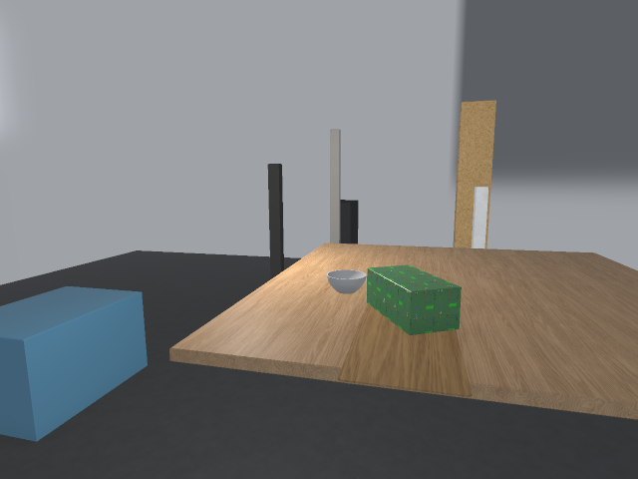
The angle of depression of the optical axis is 9°.
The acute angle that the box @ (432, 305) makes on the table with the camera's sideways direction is 74°.
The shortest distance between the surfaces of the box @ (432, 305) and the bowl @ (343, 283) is 66mm.
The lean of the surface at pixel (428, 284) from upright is 89°.
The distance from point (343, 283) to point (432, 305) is 306mm.
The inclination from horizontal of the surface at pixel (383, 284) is 90°.
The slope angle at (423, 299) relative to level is 90°.
